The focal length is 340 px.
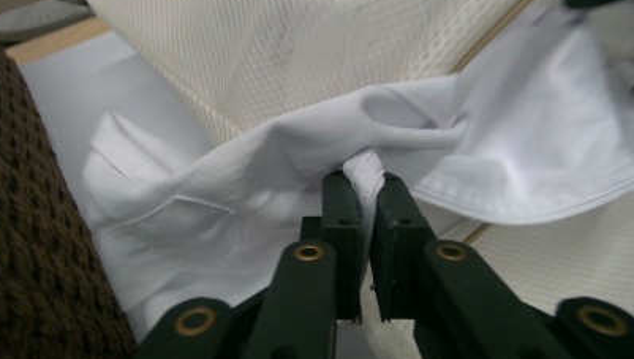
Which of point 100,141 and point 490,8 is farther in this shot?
point 100,141

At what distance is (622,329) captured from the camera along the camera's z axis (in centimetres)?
5.1

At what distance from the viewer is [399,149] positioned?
11.7cm

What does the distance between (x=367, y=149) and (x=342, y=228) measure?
0.04 metres

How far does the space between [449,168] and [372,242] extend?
0.183 feet

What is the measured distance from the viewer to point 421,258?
7.0 centimetres

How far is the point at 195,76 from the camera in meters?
0.20

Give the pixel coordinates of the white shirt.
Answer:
[497, 147]

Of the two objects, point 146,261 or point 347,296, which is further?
point 146,261

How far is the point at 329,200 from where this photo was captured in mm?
90

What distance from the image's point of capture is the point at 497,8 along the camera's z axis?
13.1 centimetres

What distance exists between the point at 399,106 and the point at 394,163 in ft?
0.07

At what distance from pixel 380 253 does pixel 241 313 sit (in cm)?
3.5

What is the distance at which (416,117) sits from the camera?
115mm

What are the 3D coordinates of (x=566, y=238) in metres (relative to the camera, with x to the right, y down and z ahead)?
(0.130, 0.031, 0.175)

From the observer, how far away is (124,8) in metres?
0.23

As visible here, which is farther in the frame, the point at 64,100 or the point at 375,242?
the point at 64,100

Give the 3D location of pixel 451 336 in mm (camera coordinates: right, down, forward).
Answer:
(22, 26, 55)
